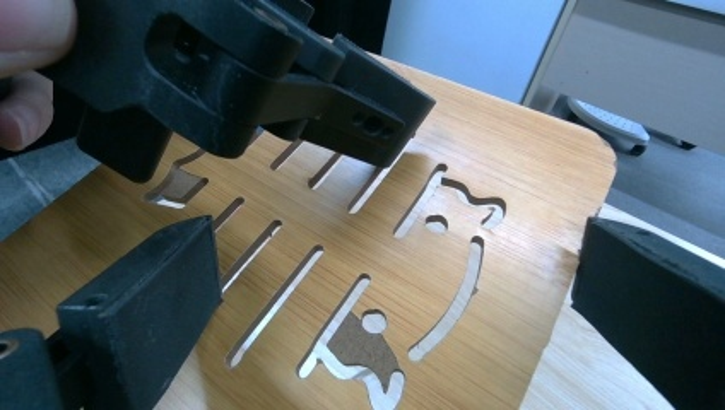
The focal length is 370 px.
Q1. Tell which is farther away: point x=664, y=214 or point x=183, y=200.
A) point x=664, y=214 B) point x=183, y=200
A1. A) point x=664, y=214

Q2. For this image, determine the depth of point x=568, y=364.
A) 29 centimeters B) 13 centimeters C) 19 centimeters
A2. A) 29 centimeters

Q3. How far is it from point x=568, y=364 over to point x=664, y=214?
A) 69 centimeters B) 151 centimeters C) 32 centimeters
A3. B) 151 centimeters

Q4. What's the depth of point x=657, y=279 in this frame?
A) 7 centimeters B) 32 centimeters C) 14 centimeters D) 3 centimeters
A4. A) 7 centimeters

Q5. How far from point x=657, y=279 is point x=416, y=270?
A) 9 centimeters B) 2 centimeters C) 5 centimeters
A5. C) 5 centimeters

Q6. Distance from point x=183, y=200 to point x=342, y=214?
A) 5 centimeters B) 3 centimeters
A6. A) 5 centimeters

